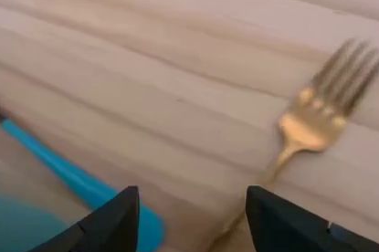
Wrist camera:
**Question:** By how much should the gripper move forward to bring its tips level with the blue-handled fork located at <82, 182>?
**Answer:** approximately 0.044 metres

**Question:** How far is the gold fork located at <328, 108> from the end effector fingertips?
**Answer:** approximately 0.078 metres

**Question:** Looking at the image, is the blue-handled fork located at <82, 182> situated on the gripper's left or right?
**Answer:** left

